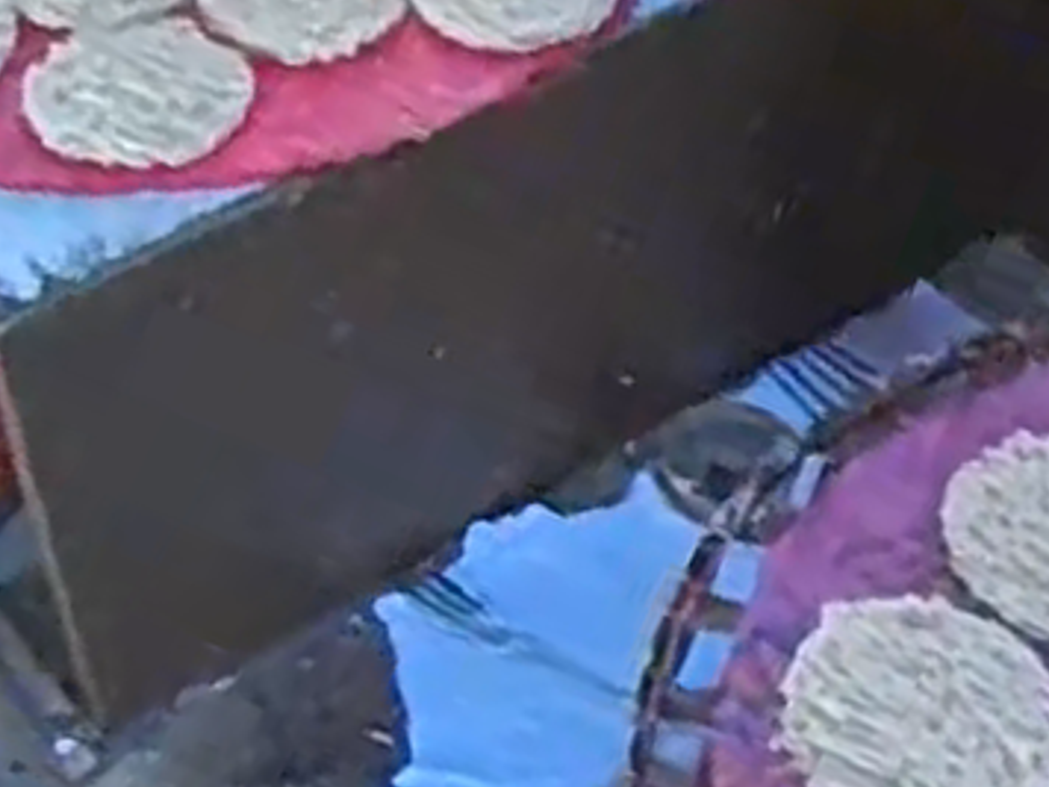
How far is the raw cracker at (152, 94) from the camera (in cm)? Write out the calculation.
Endpoints: (23, 117), (256, 79)
Real size ≈ 8.6 cm
Apparent size = √((256 - 23)² + (117 - 79)²) = 236 px
Focal length ≈ 1990 px
Distance from the camera = focal length · real size / apparent size = 1990 · 8.6 / 236 = 72.5 cm
